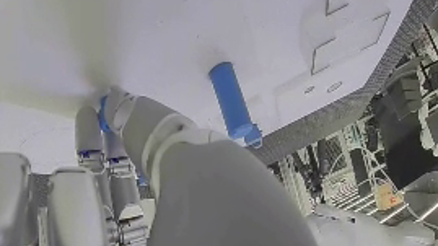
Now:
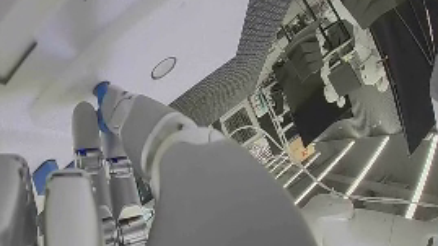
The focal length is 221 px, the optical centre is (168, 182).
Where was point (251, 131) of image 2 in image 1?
[342, 163]
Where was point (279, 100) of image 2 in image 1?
[373, 135]
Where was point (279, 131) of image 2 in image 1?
[369, 170]
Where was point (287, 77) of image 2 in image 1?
[384, 112]
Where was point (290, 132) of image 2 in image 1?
[380, 174]
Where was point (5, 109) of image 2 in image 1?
[276, 57]
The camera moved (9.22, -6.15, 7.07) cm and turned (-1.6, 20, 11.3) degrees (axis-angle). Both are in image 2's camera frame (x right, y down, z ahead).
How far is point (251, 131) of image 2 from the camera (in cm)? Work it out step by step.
Match in image 1: (342, 163)
Lens distortion: too large to triangulate
Depth by eye ≈ 231.8 cm
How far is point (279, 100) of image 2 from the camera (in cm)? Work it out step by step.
Match in image 1: (373, 135)
Lens distortion: too large to triangulate
Depth by eye ≈ 256.4 cm
